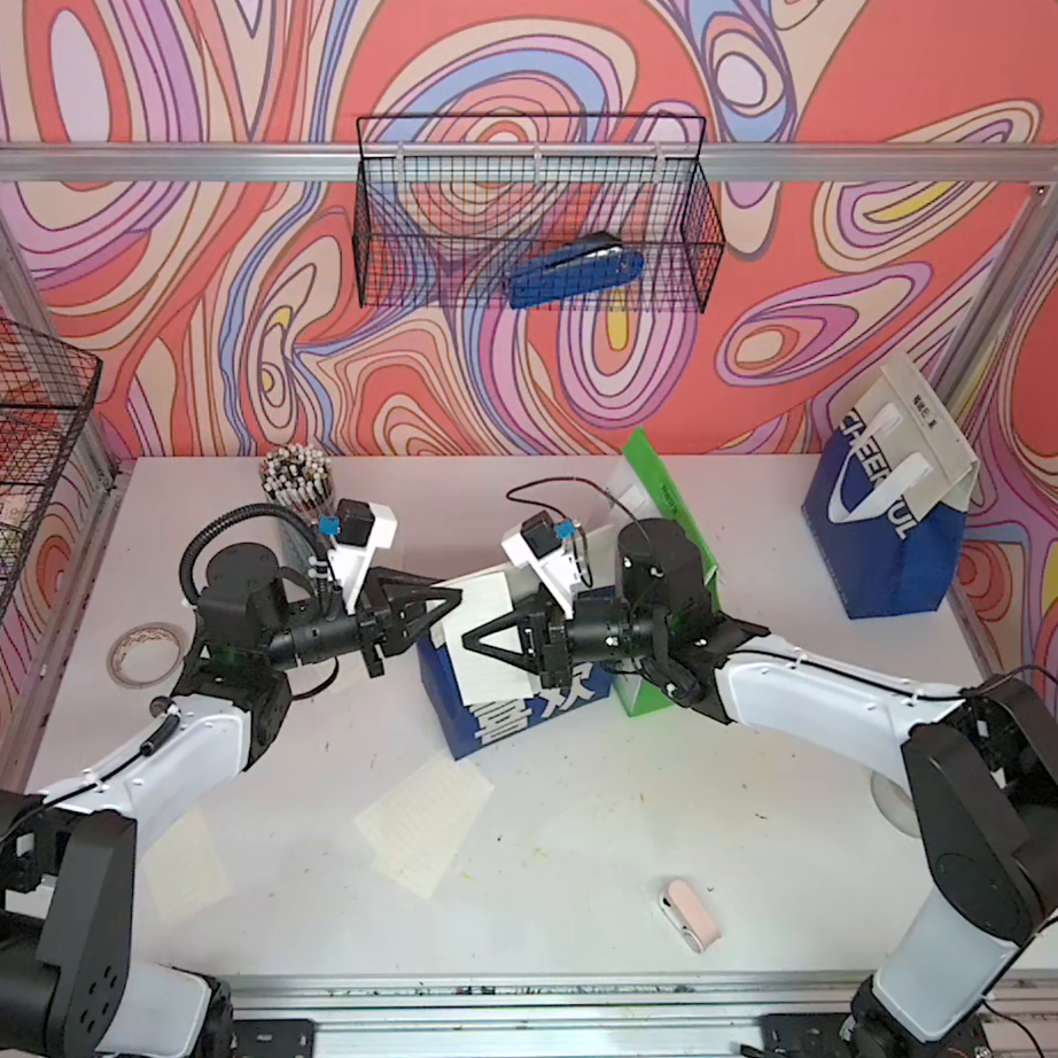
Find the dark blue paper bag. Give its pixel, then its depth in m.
(876, 545), 0.958 m
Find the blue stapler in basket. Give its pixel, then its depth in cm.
(599, 261), 90.1 cm
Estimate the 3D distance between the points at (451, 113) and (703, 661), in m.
0.632
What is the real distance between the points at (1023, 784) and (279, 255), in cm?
90.4
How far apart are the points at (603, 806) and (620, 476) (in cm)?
35.6
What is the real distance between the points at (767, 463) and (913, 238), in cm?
35.5
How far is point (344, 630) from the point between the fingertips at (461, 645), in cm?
12.5
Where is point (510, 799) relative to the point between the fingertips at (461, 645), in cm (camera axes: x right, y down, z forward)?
5.1, 18.0, 11.6
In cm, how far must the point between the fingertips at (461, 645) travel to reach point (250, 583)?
22.4
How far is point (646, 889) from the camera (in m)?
0.848
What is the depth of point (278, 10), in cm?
82.1
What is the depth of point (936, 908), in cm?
54.9
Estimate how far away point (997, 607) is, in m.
1.057
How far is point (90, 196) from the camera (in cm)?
95.3
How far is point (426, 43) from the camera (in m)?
0.852
